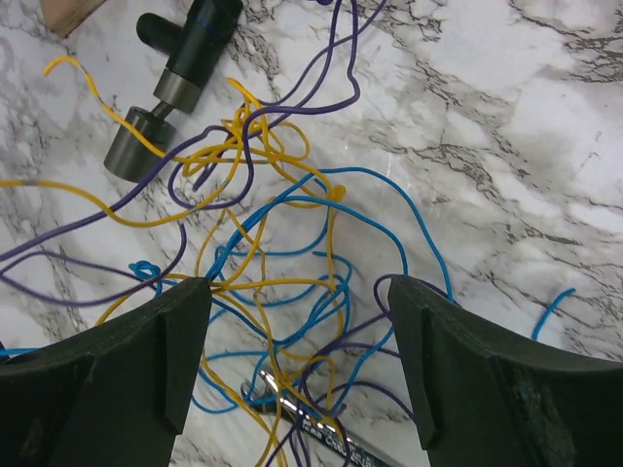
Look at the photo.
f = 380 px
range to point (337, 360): 7.6 inches.
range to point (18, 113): 12.7 inches.
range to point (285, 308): 8.2 inches.
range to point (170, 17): 10.1 inches.
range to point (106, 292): 10.4 inches.
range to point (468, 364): 3.0 inches.
